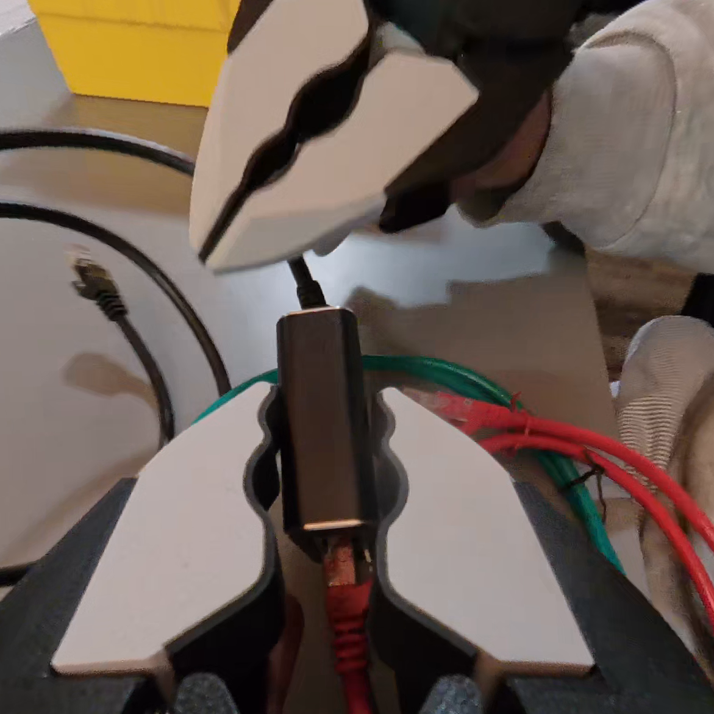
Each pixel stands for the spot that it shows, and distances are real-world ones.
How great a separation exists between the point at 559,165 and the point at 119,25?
0.308 metres

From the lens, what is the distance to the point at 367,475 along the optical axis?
0.362 feet

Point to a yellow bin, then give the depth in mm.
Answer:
(131,1), 350 mm

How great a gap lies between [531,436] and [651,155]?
0.531 ft

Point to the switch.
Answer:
(321,431)

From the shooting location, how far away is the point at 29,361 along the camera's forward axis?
0.224 metres

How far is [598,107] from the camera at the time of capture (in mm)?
246

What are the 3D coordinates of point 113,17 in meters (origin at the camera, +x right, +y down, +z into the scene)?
(-0.164, -0.220, 0.358)

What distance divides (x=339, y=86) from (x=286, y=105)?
0.85 inches

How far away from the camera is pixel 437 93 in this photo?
0.156 metres

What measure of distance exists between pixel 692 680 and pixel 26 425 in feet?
0.763

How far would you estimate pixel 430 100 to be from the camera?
156mm

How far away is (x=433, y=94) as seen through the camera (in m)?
0.156

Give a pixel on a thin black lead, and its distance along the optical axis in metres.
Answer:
(305,286), 0.164 metres

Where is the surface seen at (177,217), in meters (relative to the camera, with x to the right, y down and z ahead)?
(-0.110, -0.079, 0.308)

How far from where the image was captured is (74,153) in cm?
34.9

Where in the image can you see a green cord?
(448, 372)

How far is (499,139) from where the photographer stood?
0.157 metres
